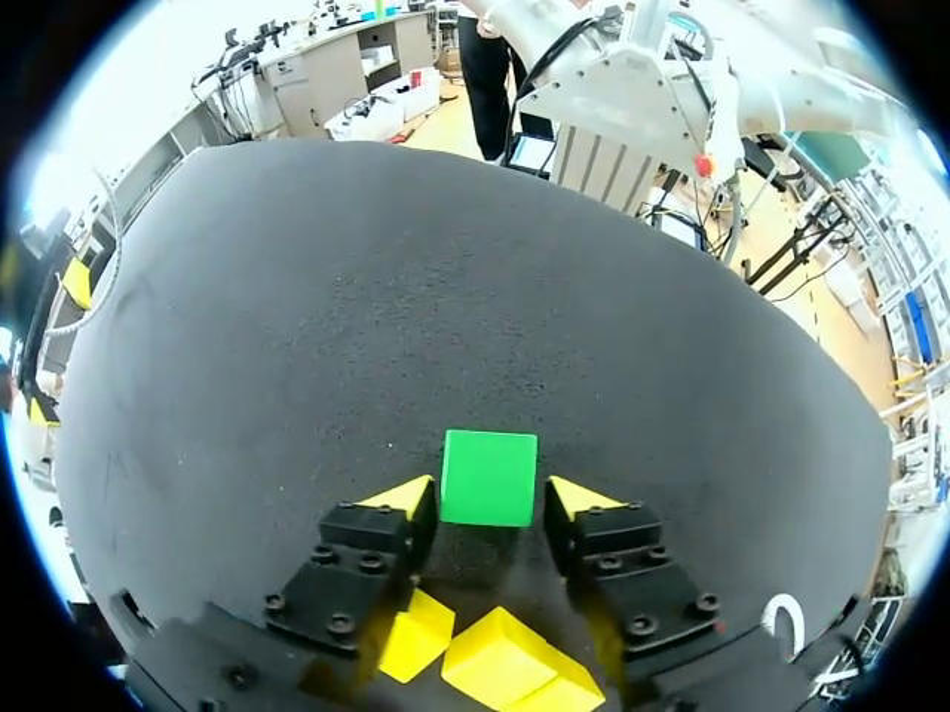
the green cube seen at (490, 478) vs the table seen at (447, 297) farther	The table
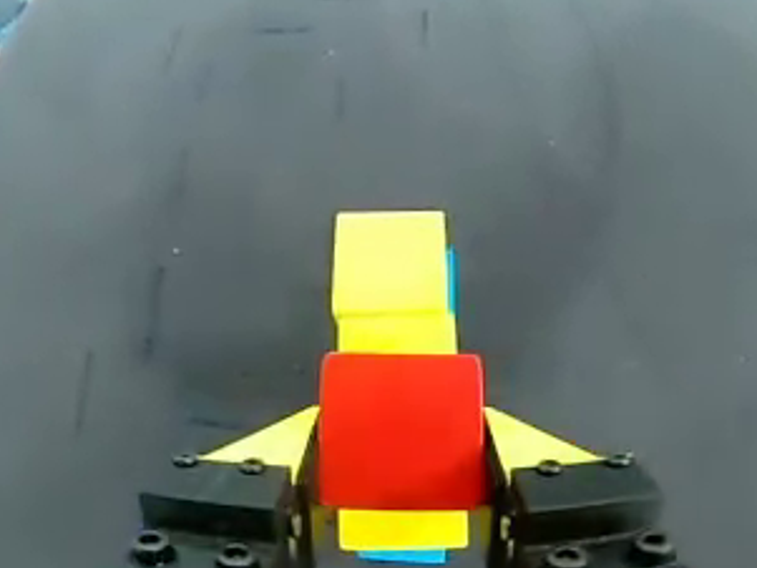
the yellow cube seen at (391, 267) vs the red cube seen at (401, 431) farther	The yellow cube
